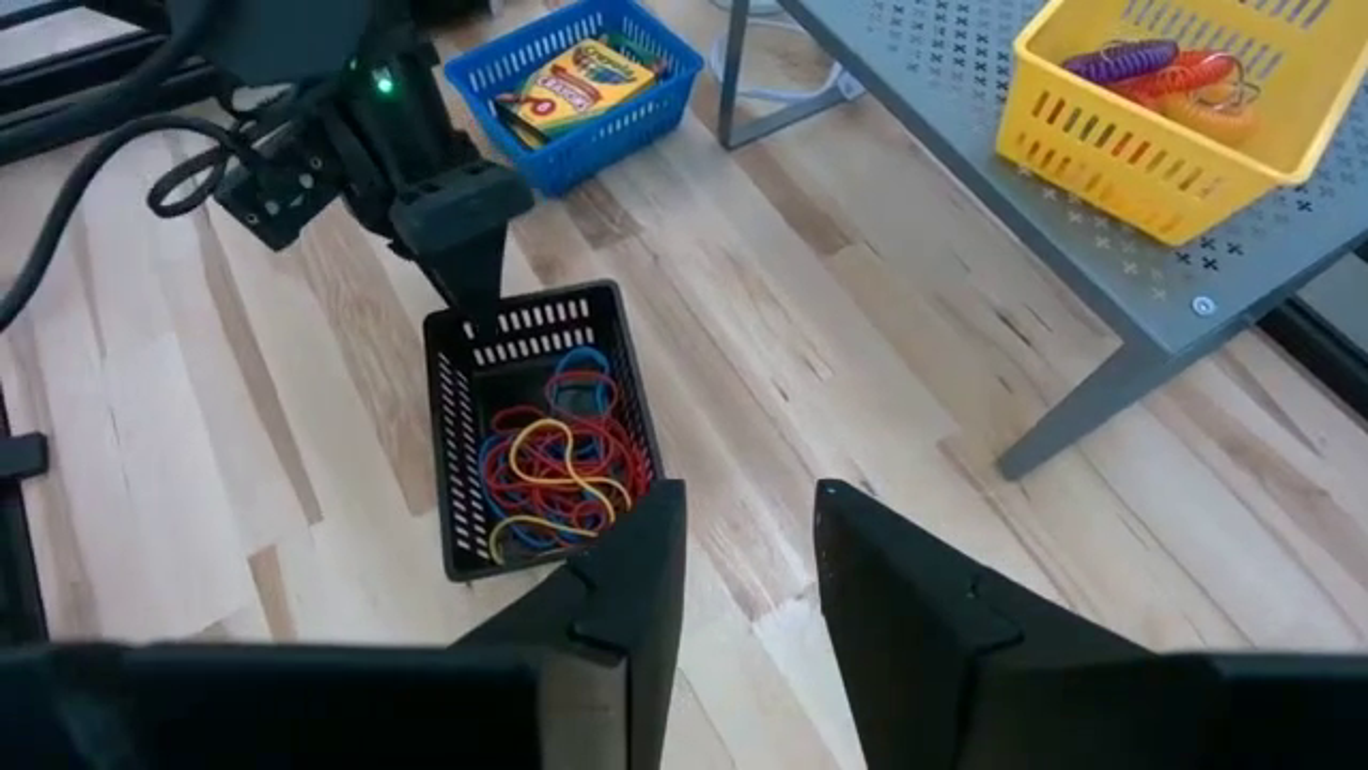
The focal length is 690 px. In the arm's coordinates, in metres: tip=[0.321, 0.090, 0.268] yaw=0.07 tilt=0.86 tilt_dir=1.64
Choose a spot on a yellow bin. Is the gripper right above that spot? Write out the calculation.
Yellow bin: at (1133, 161)
Where the gripper would land: (708, 689)
Error right in the image ≈ 0.168 m
Error up in the image ≈ 0.176 m
Image right, in the arm's axes = (cos(yaw), sin(yaw)) = (cos(0.07), sin(0.07)) = (0.998, 0.070)
Image up, in the arm's axes = (-sin(yaw), cos(yaw)) = (-0.070, 0.998)
Move = error right · image right + error up · image up = 0.168 · (0.998, 0.070) + 0.176 · (-0.070, 0.998) = (0.155, 0.187) m
New position = tip + move = (0.321, 0.090) + (0.155, 0.187) = (0.476, 0.277) m
Distance to move = √(0.155² + 0.187²) = 0.243 m
Lined up (within 0.02 m)? 0.243 ≥ 0.02, so no
